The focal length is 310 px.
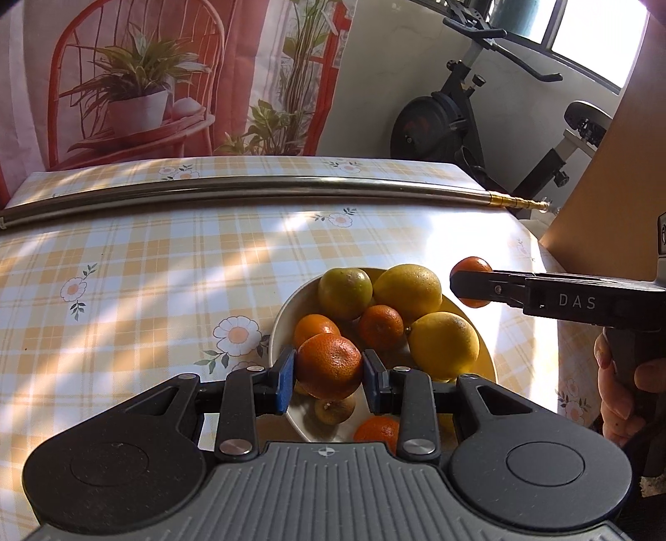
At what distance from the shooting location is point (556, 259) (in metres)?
0.512

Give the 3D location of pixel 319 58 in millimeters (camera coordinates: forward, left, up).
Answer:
(795, 25, 699)

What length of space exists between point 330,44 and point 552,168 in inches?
31.54

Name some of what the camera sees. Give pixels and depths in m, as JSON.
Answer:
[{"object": "bare tabletop", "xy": [137, 266], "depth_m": 0.269}, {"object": "bowl", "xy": [280, 329], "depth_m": 0.233}, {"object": "orange", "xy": [329, 366], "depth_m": 0.133}]

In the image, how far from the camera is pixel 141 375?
201mm

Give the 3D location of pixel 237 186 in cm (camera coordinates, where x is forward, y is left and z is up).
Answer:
(35.9, 11.0, 11.7)

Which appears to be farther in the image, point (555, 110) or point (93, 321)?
point (555, 110)

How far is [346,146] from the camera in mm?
1507

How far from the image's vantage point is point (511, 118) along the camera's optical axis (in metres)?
1.066

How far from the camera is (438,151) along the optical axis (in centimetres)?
117.1

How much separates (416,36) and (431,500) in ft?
5.569

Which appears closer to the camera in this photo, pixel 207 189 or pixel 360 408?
pixel 360 408

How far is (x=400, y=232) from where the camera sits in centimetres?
40.2

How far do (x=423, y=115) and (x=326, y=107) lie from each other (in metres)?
0.513

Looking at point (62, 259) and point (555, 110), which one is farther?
point (555, 110)

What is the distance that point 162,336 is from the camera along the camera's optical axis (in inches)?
8.99

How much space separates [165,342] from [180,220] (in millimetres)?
162

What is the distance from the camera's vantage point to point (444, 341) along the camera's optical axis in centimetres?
22.5
